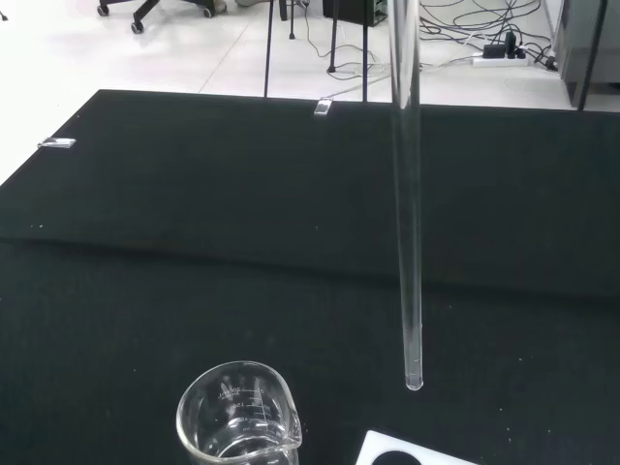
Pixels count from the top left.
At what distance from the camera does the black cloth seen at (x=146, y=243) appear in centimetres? 61.7
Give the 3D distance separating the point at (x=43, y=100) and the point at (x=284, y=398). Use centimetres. 248.1
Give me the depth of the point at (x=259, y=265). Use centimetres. 58.1
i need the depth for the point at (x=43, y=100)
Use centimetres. 247.9
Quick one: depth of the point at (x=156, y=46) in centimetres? 283.6
